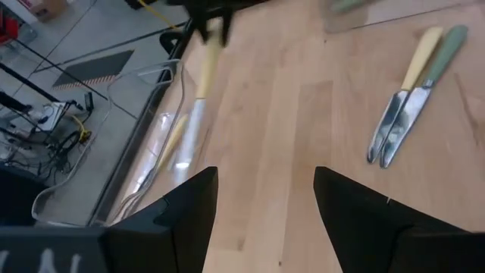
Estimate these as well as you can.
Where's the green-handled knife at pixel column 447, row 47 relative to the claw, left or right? right
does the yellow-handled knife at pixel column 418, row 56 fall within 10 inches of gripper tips no
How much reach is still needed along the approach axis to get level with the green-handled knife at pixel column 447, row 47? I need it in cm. 23.6 centimetres
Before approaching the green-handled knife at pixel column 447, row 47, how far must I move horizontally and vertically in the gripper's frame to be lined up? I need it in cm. right by 24.9 centimetres, up by 5.9 centimetres
